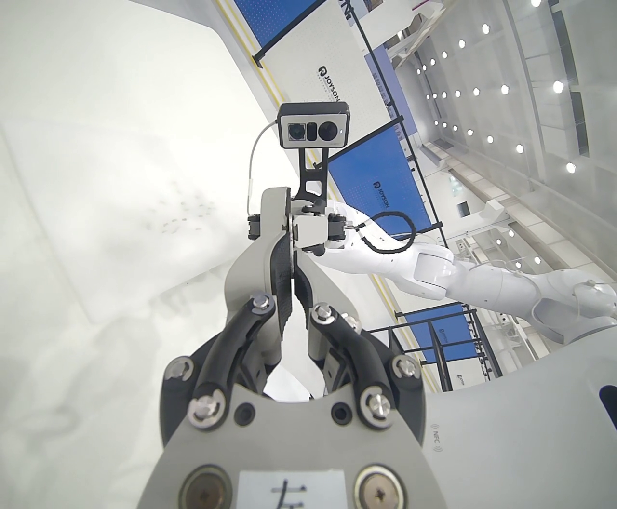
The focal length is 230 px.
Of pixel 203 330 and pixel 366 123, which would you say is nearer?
pixel 203 330

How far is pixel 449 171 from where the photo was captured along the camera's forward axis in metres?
6.701

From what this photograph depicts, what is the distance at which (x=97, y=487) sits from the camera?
161 millimetres

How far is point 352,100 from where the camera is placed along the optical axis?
7.816 feet

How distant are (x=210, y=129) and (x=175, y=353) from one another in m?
0.374

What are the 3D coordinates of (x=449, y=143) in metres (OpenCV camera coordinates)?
(5.087, -3.754, 7.574)

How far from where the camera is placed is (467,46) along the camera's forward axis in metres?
5.322

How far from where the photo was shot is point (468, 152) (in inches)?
275.09

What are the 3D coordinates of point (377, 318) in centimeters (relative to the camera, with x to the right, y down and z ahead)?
(110.6, 92.1, 327.8)

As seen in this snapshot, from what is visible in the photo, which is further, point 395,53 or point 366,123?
point 395,53

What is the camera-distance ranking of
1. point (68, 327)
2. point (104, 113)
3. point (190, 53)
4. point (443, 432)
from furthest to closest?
point (190, 53) → point (443, 432) → point (104, 113) → point (68, 327)

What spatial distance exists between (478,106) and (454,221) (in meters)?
3.413

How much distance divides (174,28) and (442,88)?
9.279 m

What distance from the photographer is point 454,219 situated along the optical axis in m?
6.099

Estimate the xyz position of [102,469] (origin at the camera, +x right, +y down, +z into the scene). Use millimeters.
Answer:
(-163, 177, 168)

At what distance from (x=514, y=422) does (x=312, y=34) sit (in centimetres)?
300.1

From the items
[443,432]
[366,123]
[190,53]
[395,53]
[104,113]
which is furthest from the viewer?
[395,53]

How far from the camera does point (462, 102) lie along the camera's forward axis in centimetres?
654.2

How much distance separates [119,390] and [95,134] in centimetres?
26.4

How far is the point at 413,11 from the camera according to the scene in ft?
20.261

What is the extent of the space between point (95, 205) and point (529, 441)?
23.18 inches

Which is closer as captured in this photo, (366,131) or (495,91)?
(366,131)

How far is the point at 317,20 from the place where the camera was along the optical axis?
81.01 inches
